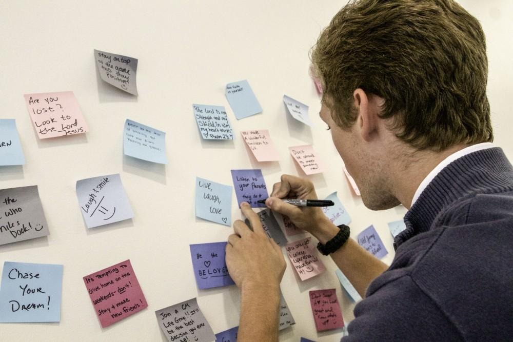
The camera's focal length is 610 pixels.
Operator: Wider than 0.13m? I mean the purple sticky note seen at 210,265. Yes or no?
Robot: no
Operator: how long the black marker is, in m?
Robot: 0.130m
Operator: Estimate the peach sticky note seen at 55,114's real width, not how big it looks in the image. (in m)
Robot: 0.073m
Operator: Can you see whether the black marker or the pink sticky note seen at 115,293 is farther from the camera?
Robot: the black marker
